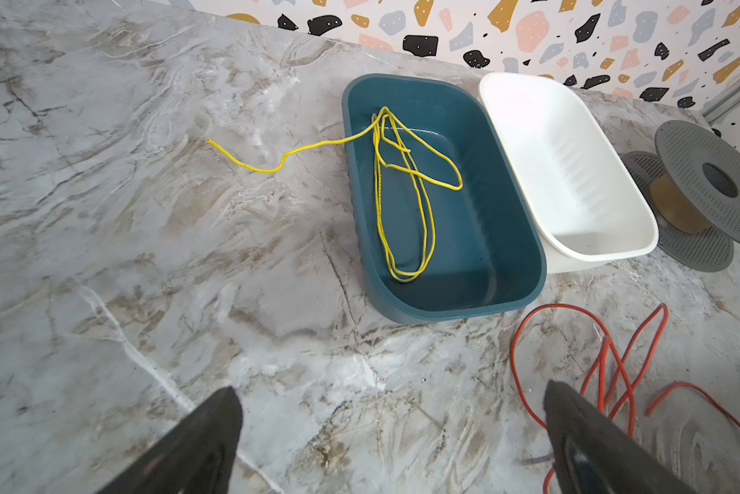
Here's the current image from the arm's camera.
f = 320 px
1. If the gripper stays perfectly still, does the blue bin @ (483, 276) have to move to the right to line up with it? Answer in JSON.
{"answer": false}
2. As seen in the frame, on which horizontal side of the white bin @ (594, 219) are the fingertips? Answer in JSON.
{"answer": "left"}
